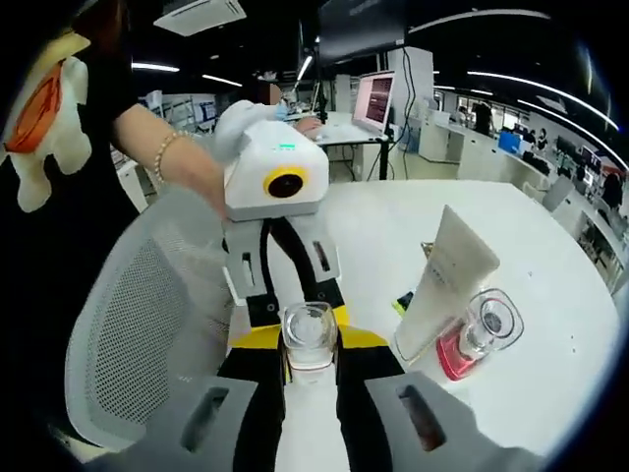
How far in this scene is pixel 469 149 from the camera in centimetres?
199.1

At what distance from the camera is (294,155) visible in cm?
11.5

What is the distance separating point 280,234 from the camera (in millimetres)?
181

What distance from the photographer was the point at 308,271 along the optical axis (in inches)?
6.30

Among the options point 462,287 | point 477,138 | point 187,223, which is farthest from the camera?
point 477,138

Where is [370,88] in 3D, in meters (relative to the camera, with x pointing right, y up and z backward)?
(0.228, 0.580, -0.635)

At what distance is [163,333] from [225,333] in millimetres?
98

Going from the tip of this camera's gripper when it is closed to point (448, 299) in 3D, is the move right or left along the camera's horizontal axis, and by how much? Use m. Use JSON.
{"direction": "right", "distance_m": 0.084}

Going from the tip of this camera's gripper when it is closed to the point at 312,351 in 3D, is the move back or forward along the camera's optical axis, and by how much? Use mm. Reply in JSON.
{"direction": "back", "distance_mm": 35}

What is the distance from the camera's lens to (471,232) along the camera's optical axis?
0.10 metres

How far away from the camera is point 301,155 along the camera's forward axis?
0.12 meters

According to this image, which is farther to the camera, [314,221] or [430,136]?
[430,136]

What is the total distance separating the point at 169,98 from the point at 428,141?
20.120ft

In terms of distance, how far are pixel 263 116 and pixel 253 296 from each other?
0.415 feet

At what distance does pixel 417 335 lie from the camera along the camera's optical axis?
0.500ft

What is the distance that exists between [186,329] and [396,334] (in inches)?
10.68

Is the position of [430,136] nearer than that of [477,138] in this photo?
No

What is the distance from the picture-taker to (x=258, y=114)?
12.2 centimetres

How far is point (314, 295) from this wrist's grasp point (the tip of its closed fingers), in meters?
0.03

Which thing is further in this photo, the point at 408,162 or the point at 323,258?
the point at 408,162

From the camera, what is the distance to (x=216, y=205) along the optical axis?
0.20 metres

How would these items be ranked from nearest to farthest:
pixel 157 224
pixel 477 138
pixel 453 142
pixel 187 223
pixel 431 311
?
1. pixel 431 311
2. pixel 157 224
3. pixel 187 223
4. pixel 477 138
5. pixel 453 142

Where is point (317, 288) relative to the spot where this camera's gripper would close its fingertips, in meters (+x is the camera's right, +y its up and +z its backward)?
(-0.006, 0.016, -0.026)

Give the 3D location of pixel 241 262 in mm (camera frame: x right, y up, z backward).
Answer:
(-52, -19, -147)

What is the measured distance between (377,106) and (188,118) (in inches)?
230.26

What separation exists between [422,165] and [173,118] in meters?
5.95

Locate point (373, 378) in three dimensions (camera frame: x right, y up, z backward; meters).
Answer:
(0.023, -0.052, -0.062)
